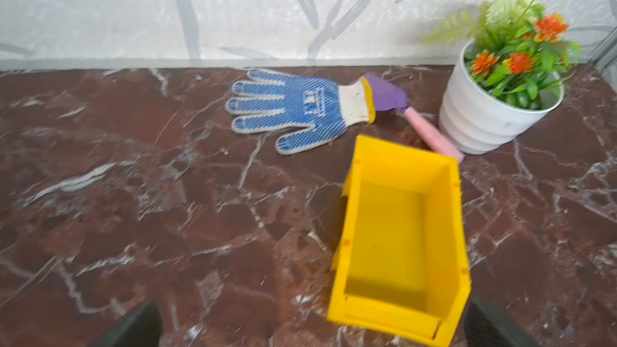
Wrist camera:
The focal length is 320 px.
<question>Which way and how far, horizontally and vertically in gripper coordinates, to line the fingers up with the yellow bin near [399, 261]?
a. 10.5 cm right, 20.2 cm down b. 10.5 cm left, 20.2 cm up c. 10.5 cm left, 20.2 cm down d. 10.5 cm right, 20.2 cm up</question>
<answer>a. 10.5 cm right, 20.2 cm down</answer>
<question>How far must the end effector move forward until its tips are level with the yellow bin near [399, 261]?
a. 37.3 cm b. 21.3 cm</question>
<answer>b. 21.3 cm</answer>
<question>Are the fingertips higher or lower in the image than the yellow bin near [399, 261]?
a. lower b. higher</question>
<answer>a. lower</answer>
